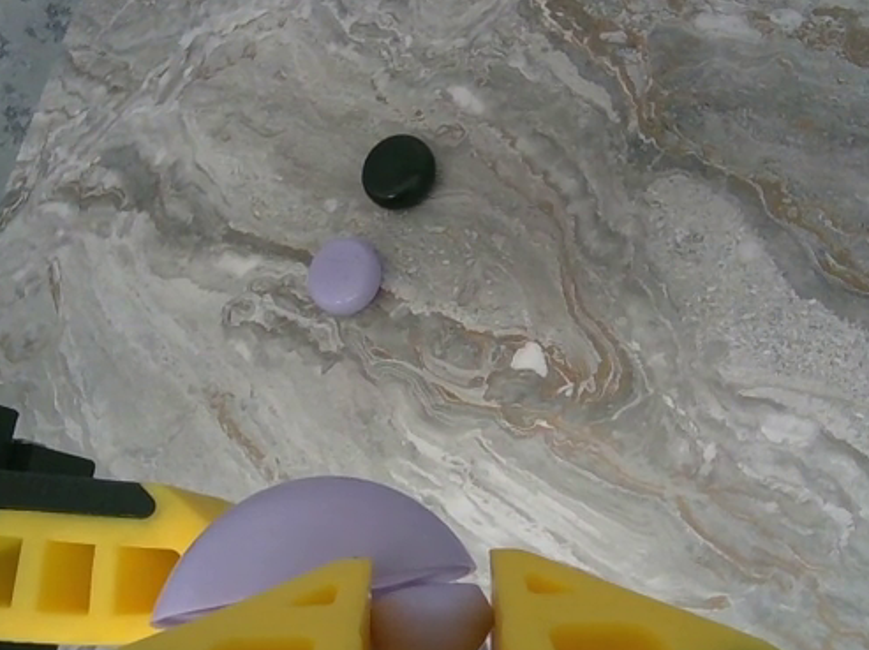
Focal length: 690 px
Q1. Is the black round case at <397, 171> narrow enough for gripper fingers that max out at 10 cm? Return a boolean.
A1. true

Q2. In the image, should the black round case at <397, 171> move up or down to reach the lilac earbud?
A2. down

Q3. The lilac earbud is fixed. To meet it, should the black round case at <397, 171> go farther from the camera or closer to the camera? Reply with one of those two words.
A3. closer

